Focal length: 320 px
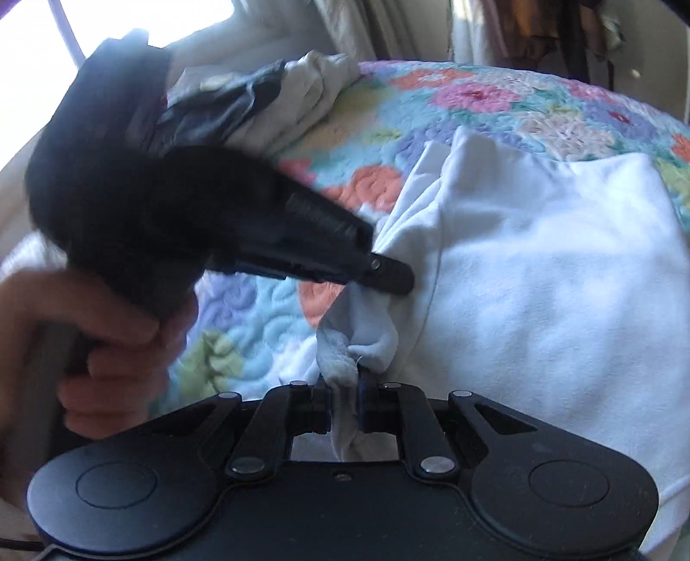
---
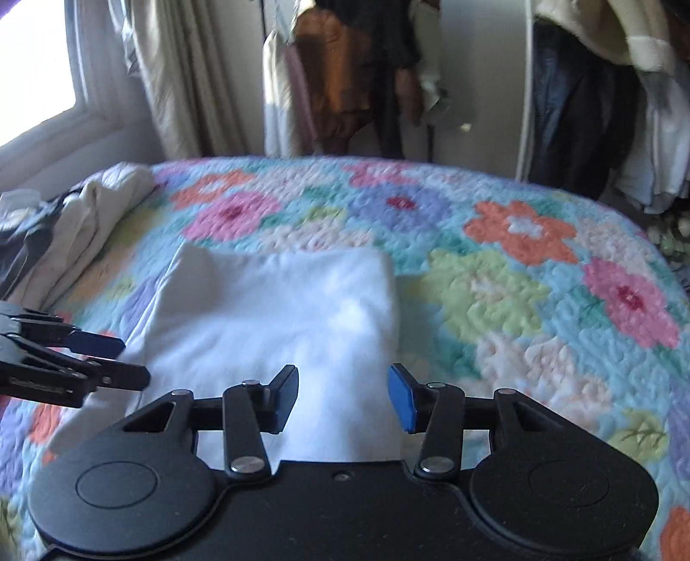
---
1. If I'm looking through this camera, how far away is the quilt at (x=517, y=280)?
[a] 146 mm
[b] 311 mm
b
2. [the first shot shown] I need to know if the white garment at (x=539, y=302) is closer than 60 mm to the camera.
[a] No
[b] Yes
a
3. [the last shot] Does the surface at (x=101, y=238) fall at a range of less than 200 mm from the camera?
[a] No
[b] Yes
a
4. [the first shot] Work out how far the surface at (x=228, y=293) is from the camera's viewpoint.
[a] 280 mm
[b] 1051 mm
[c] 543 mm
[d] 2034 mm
a
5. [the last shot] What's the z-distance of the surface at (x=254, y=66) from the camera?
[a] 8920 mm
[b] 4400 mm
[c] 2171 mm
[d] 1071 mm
d
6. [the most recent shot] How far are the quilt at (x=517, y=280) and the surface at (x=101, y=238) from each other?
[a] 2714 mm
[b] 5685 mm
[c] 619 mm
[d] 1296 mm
c
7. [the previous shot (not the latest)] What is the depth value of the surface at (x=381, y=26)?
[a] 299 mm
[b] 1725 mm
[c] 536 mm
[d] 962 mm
d
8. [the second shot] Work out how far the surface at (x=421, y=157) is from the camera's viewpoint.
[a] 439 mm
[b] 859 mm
b
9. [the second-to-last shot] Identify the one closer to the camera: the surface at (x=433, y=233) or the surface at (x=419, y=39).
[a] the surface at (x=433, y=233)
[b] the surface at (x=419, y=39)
a
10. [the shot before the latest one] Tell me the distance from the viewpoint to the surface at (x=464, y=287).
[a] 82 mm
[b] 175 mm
b
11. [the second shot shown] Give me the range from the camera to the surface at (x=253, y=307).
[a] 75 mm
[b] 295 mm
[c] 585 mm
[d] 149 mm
b
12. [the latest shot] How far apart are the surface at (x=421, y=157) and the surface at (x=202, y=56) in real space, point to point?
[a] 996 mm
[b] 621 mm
a
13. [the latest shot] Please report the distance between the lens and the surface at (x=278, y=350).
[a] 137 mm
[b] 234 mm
b
